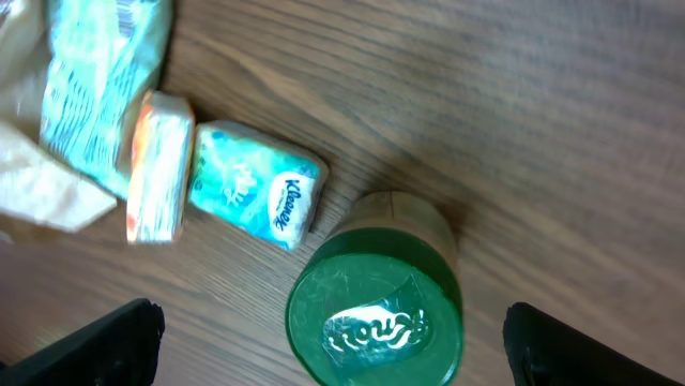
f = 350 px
What does the teal packet measure across?
2.8 in.
Can you measure the teal packet at [258, 178] to the green cap at [375, 327]?
4.0 in.
